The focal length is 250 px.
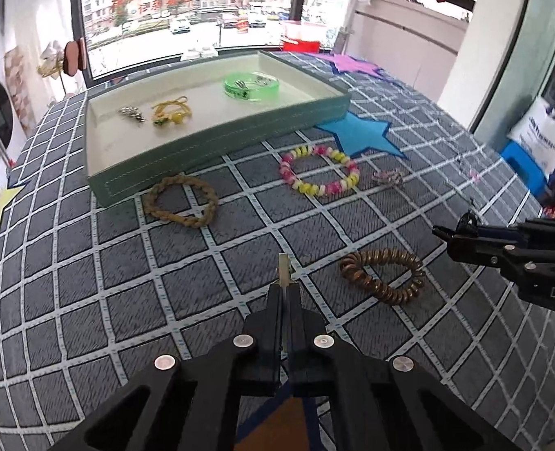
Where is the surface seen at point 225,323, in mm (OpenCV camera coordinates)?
(-31, 58, 140)

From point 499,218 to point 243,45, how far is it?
224.2 centimetres

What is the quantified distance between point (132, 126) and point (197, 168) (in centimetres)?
12.9

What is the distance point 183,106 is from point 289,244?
22.8 centimetres

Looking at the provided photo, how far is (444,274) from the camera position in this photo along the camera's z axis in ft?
0.57

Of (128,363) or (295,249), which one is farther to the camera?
(295,249)

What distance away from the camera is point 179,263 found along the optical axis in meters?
0.16

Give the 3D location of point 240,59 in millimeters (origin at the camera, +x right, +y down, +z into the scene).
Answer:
(-64, -278, 352)

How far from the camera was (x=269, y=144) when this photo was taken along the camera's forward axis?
0.25m

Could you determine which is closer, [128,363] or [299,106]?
[128,363]

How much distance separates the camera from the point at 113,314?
0.433 ft

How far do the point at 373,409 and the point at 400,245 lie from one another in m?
0.16

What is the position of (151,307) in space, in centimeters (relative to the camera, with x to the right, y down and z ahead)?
(-8.0, 5.2, 13.9)

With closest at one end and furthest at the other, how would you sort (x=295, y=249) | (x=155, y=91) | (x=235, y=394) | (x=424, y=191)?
1. (x=235, y=394)
2. (x=295, y=249)
3. (x=424, y=191)
4. (x=155, y=91)

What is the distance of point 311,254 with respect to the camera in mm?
175

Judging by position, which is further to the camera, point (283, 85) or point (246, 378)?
point (283, 85)

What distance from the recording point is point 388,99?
0.36 metres

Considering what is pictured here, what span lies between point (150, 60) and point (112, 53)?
35.3cm

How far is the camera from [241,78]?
31.1 cm

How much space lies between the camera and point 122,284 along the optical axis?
145 mm

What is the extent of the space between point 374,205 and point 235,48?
7.103 feet

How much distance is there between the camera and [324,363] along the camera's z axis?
0.07 metres

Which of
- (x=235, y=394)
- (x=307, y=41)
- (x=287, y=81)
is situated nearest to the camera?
(x=235, y=394)
